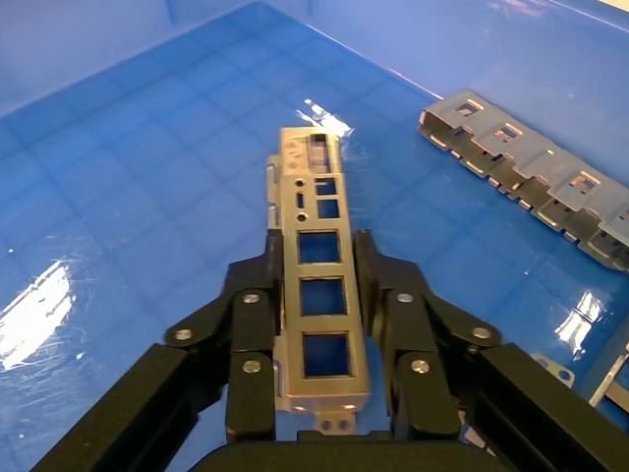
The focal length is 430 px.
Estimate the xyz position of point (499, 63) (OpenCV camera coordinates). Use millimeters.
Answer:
(96, -89, 226)

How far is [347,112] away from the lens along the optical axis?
257mm

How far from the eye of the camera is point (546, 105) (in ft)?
0.72

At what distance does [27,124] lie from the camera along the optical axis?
0.24 m

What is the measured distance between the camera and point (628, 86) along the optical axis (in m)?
0.19

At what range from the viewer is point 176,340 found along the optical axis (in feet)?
0.34

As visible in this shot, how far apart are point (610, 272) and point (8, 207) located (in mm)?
290

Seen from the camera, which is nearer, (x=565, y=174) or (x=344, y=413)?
(x=344, y=413)

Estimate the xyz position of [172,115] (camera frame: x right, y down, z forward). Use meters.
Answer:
(-0.085, -0.072, 0.252)

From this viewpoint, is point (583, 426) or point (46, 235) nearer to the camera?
point (583, 426)

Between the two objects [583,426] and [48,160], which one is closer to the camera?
[583,426]

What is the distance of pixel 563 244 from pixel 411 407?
158 millimetres

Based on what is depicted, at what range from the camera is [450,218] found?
21.2 cm

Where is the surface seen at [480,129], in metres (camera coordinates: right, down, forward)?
(0.086, -0.055, 0.227)

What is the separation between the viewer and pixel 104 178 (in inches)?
8.73

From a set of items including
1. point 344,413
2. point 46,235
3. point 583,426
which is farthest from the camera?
point 46,235

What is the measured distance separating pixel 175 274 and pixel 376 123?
5.65 inches

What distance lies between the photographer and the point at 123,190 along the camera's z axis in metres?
0.22

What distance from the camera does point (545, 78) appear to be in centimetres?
21.3

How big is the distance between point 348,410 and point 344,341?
0.075ft

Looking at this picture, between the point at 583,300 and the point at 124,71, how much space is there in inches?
11.43

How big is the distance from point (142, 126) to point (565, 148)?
0.757ft

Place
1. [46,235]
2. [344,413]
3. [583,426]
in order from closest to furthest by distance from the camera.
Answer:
[583,426] < [344,413] < [46,235]
